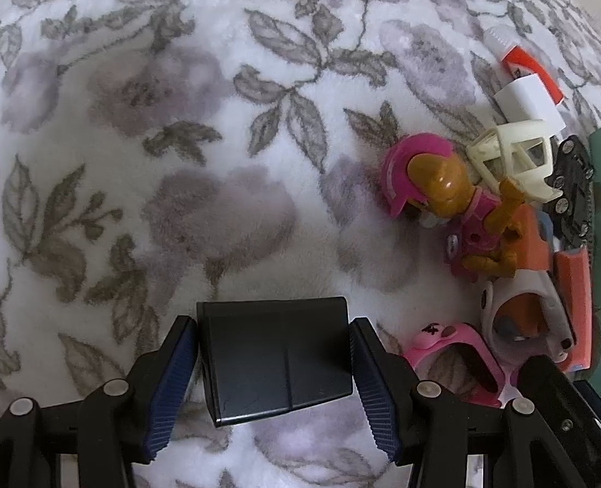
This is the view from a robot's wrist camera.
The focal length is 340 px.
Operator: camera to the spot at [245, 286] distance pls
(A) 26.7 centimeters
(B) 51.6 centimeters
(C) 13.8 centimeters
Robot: C
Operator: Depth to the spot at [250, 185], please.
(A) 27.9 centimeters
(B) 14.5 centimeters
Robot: B
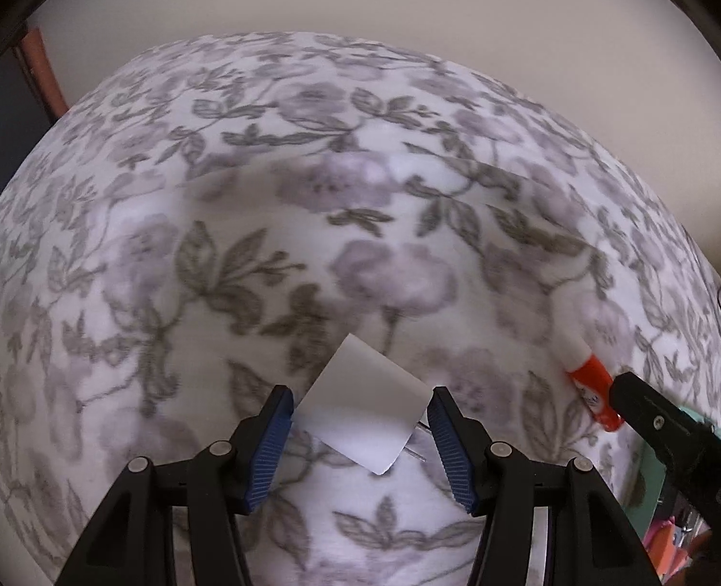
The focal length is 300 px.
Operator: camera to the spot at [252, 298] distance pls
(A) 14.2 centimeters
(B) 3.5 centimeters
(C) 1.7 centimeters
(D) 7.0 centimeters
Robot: A
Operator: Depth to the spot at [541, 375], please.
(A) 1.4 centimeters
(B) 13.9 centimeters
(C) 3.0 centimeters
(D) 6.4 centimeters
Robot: B
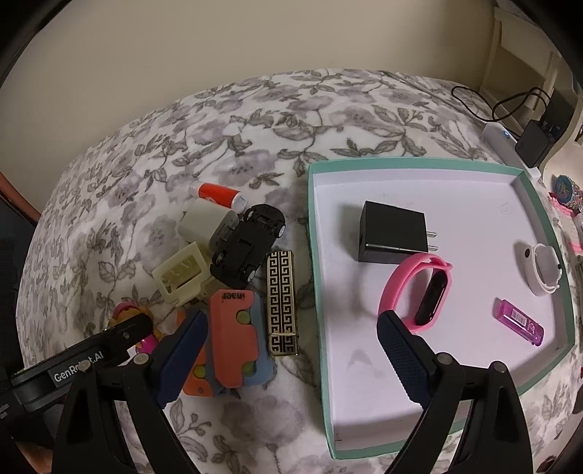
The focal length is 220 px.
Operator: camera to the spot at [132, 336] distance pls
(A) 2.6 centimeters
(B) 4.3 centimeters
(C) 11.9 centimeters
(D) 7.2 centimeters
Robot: C
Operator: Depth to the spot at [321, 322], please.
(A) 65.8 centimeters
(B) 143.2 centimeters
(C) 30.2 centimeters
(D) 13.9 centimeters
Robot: D
